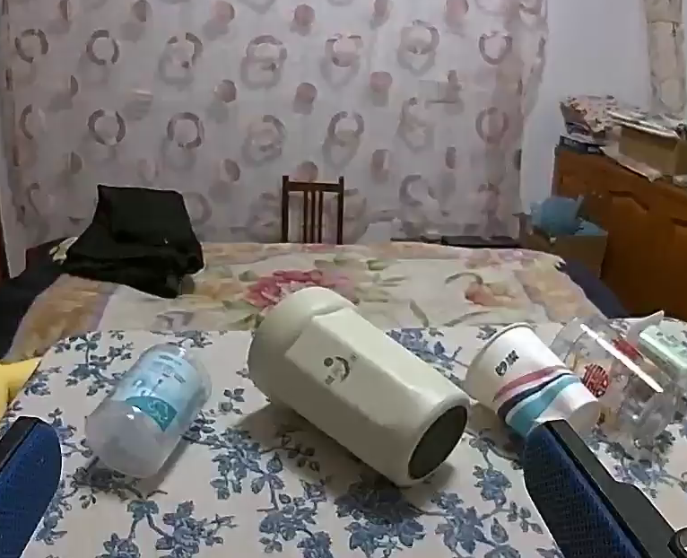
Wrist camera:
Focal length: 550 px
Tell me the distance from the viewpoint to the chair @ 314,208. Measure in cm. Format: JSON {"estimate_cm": 223}
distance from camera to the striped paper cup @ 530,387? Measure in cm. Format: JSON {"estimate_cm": 36}
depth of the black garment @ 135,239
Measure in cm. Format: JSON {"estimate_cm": 125}
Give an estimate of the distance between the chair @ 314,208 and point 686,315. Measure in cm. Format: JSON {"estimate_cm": 147}
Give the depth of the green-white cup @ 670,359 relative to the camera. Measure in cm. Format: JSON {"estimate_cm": 39}
